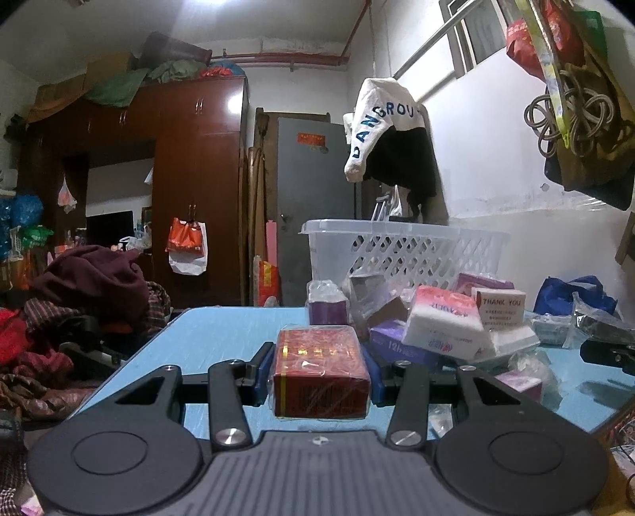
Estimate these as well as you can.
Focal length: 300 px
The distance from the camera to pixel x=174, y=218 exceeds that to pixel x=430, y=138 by 0.88 m.
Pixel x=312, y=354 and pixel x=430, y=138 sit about 1.60 m from each other.
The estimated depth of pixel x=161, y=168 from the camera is 2.17 m.
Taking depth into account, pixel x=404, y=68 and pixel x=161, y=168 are 2.04 m apart.
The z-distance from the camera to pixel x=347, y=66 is 2.66 m.
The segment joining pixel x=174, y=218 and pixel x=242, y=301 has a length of 0.93 m.
